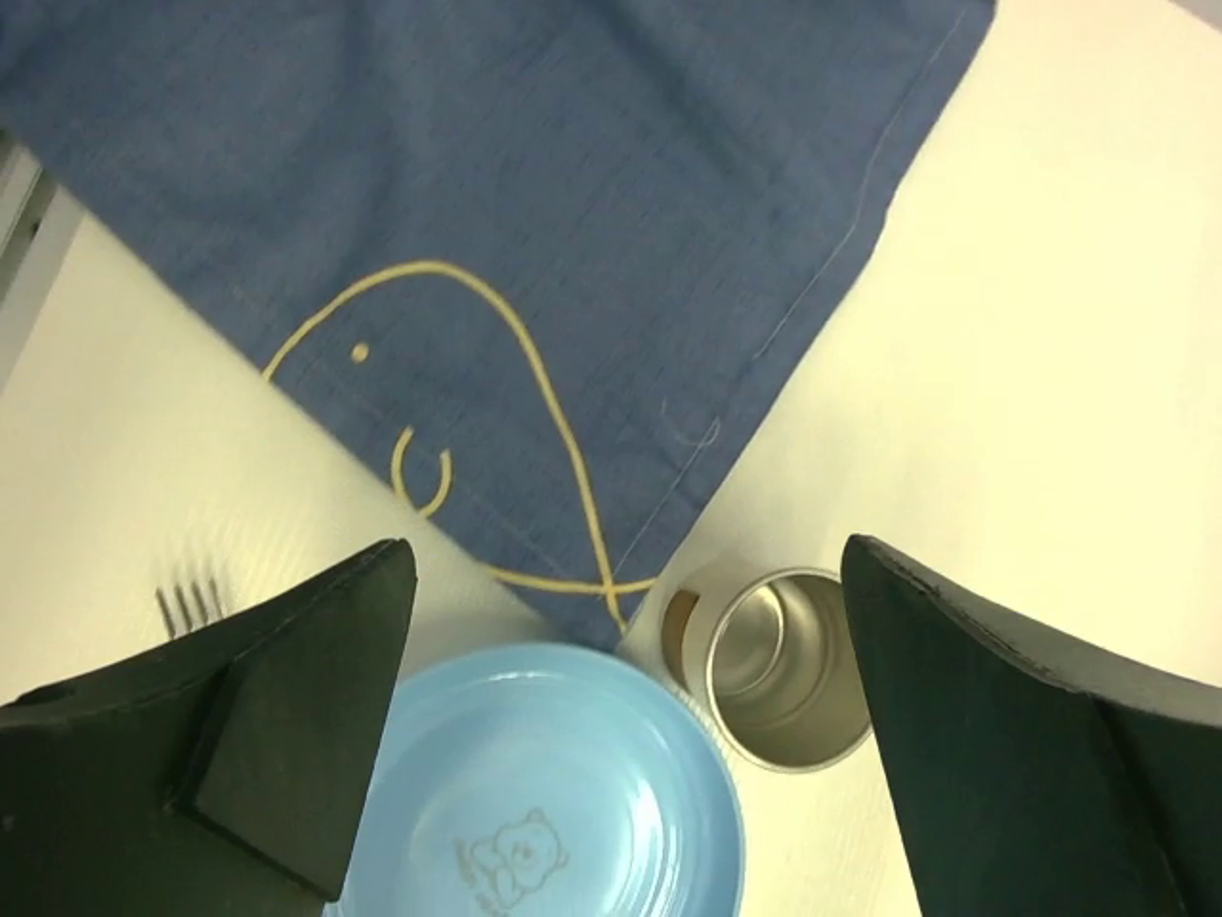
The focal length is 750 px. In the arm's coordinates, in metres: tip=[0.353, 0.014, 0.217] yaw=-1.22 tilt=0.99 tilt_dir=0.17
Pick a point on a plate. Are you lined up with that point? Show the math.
Plate: at (545, 784)
Going straight down, the gripper lands at: (520, 541)
Error right in the picture ≈ 0.012 m
Error up in the picture ≈ -0.109 m
Picture right, in the arm's axes = (cos(yaw), sin(yaw)) = (cos(-1.22), sin(-1.22)) = (0.344, -0.939)
Picture up, in the arm's axes = (-sin(yaw), cos(yaw)) = (0.939, 0.344)
Move = error right × picture right + error up × picture up = 0.012 × (0.344, -0.939) + (-0.109) × (0.939, 0.344) = (-0.098, -0.049) m
Target = tip + move = (0.353, 0.014) + (-0.098, -0.049) = (0.255, -0.035) m
Distance to move = √((-0.098)² + (-0.049)²) = 0.110 m
Lined up (within 0.02 m)? 0.110 ≥ 0.02, so no
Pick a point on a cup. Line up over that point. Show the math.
Cup: at (757, 644)
Going straight down, the gripper lands at: (520, 541)
Error right in the picture ≈ 0.110 m
Error up in the picture ≈ -0.048 m
Picture right, in the arm's axes = (cos(yaw), sin(yaw)) = (cos(-1.22), sin(-1.22)) = (0.344, -0.939)
Picture up, in the arm's axes = (-sin(yaw), cos(yaw)) = (0.939, 0.344)
Move = error right × picture right + error up × picture up = 0.110 × (0.344, -0.939) + (-0.048) × (0.939, 0.344) = (-0.007, -0.120) m
Target = tip + move = (0.353, 0.014) + (-0.007, -0.120) = (0.346, -0.106) m
Distance to move = √((-0.007)² + (-0.120)²) = 0.120 m
Lined up already (within 0.02 m)? 0.120 ≥ 0.02, so no
